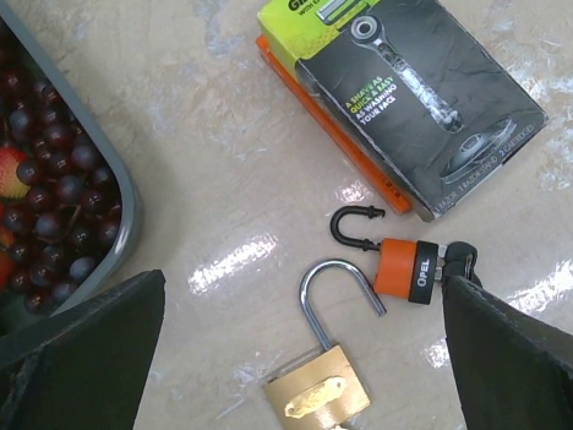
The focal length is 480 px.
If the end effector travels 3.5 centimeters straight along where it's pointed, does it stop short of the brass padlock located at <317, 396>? yes
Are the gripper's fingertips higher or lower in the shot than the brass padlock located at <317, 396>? higher
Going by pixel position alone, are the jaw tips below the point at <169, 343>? no
